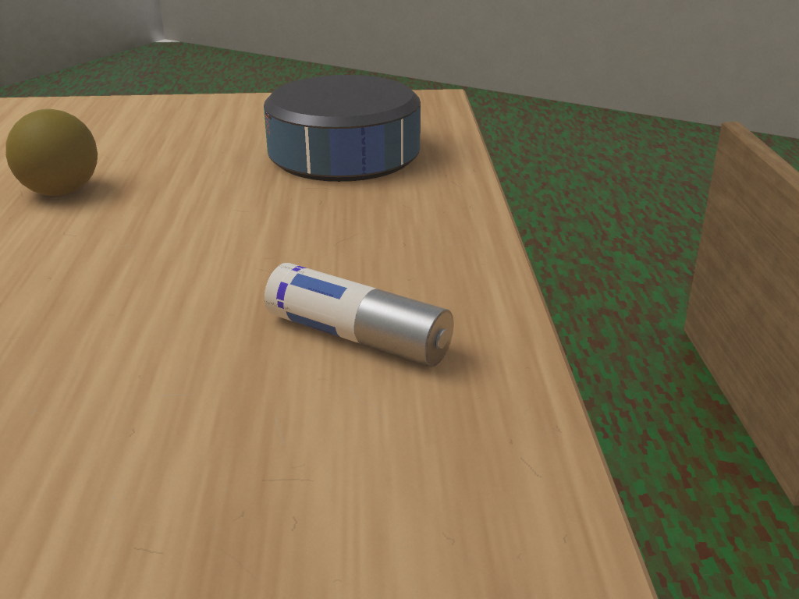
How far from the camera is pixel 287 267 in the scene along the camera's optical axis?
0.33 meters

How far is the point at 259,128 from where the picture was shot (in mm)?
534

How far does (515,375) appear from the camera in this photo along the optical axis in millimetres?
304

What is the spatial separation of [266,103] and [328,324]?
0.20m

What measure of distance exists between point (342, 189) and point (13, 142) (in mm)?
160

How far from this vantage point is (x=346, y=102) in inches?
18.19

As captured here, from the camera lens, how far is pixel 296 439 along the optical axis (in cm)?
27.5

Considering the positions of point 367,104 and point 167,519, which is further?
point 367,104

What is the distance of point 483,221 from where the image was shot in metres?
0.41

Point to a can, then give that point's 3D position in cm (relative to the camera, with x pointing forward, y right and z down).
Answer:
[342, 127], at (44.0, -2.8, -8.7)

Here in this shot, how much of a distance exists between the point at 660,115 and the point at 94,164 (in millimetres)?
3361

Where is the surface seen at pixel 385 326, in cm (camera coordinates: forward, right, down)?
(30.4, -0.5, 0.9)

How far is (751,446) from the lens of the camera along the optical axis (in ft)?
5.68

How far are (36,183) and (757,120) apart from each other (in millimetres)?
3343

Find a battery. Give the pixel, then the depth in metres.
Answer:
[360,313], 0.309 metres

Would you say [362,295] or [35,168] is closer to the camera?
[362,295]

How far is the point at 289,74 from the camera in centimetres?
408.1

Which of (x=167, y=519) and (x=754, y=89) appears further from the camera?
(x=754, y=89)

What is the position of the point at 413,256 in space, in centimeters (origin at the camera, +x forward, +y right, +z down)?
(38.3, 0.6, -1.9)
